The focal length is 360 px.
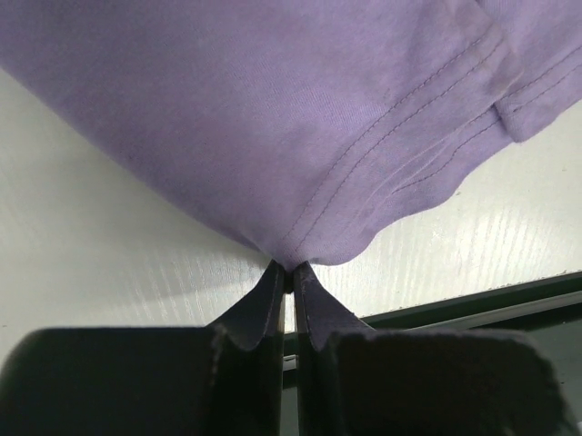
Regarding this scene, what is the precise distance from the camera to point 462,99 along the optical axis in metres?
0.119

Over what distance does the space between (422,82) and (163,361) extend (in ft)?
0.384

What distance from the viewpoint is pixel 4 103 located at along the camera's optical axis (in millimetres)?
98

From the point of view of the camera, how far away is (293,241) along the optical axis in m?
0.134

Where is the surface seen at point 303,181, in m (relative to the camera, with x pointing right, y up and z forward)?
(0.003, 0.015, 0.127)

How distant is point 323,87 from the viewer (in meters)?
0.113

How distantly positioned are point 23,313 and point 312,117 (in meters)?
0.129

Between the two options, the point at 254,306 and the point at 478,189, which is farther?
the point at 478,189

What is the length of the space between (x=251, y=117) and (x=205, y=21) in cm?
2.9

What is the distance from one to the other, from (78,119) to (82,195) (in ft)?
0.087

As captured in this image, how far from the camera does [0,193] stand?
0.110 metres

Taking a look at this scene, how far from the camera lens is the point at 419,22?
0.109 meters

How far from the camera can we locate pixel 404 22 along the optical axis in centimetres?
10.9

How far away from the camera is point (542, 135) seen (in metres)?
0.146

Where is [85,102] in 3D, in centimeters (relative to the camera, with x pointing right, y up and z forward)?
(-5.8, 3.4, 9.9)

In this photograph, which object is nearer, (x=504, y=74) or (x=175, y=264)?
(x=504, y=74)

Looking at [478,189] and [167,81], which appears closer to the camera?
[167,81]
